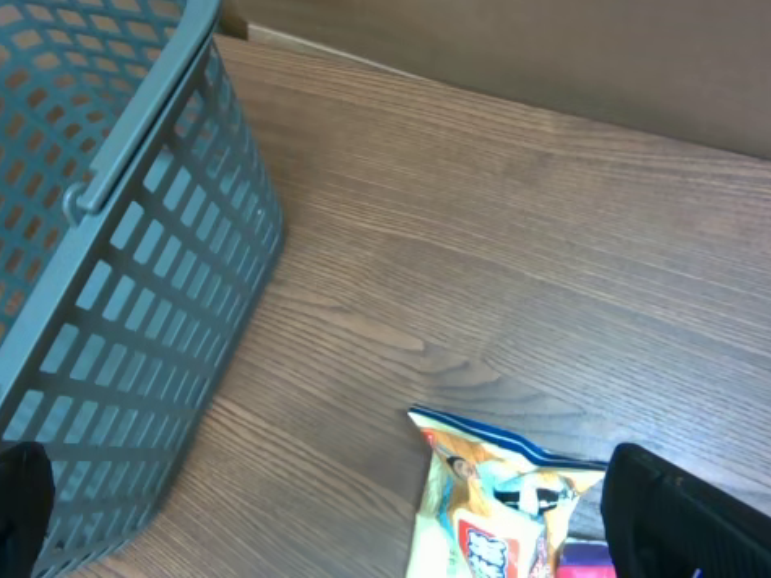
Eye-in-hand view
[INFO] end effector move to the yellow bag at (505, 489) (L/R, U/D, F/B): 4.8 inches to the right / 7.6 inches down / 6.9 inches forward
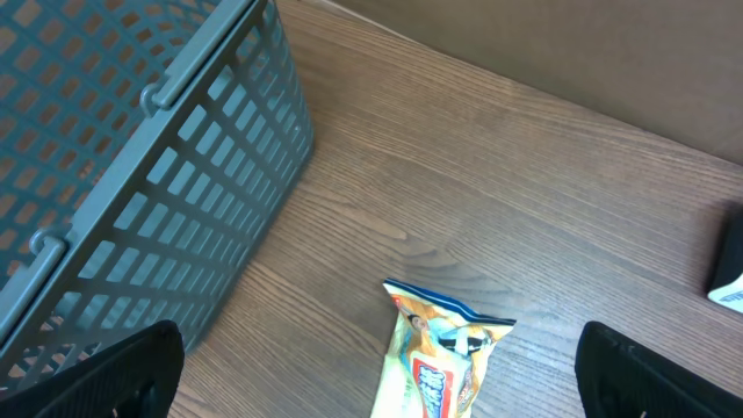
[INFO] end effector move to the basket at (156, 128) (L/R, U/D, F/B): 5.0 inches to the left / 0.7 inches up / 5.8 inches forward
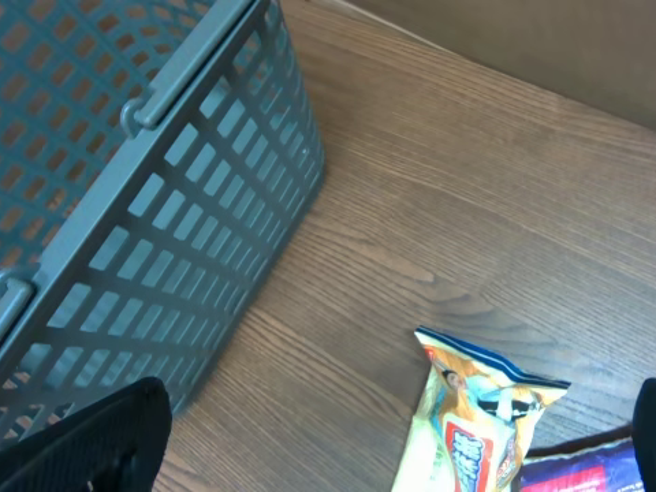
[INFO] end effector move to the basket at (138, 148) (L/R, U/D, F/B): 5.0 inches to the left / 0.8 inches up / 5.8 inches forward
